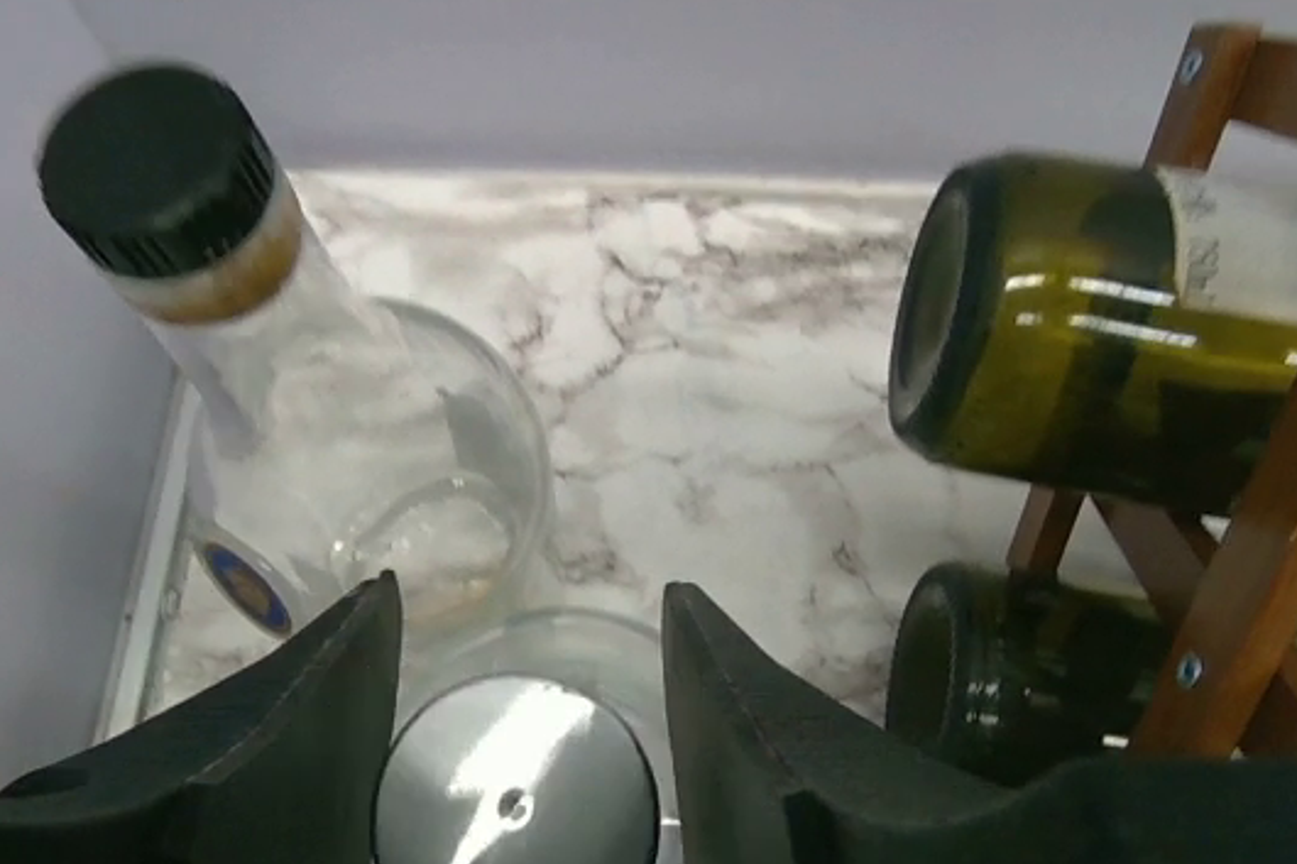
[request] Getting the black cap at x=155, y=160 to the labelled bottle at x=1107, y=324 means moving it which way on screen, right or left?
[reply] right
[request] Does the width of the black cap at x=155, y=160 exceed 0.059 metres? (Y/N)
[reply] N
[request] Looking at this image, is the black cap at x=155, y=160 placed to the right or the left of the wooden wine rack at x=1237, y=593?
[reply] left
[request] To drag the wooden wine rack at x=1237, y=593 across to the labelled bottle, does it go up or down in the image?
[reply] up
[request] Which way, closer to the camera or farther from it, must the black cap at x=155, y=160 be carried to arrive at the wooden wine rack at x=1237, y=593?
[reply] farther
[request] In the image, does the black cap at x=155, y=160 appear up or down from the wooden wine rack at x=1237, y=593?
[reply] up
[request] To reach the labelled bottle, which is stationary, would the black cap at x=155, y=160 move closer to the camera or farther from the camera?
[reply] farther
